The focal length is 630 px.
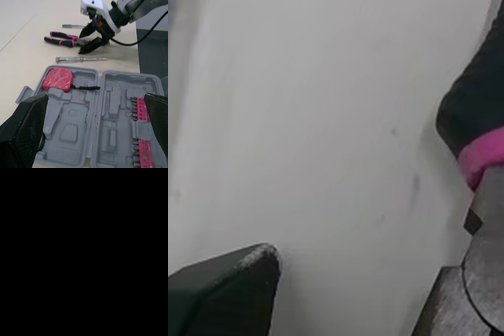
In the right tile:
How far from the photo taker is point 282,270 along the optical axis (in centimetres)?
10.8

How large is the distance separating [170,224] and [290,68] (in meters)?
0.04

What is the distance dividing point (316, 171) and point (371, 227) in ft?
0.05

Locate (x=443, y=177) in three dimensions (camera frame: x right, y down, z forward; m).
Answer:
(0.019, 0.002, 0.113)

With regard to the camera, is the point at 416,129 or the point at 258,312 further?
the point at 416,129

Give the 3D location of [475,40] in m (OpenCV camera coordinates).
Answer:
(0.028, -0.025, 0.125)

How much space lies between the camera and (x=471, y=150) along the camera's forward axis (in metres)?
0.10

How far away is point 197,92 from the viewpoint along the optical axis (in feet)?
0.41

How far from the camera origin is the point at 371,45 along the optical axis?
12.6 centimetres

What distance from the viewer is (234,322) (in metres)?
0.08

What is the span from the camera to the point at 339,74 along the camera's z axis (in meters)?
0.12

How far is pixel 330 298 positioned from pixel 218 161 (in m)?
0.03

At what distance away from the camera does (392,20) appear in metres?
0.13

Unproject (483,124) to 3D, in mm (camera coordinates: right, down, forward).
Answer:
(23, -7, 98)

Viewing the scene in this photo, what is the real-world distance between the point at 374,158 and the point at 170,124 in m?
0.04

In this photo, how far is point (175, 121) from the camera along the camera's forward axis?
12.2cm

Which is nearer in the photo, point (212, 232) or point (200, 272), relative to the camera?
point (200, 272)

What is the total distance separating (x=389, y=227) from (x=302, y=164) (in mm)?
20

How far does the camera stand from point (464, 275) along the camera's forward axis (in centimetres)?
8.8

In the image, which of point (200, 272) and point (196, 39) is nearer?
point (200, 272)
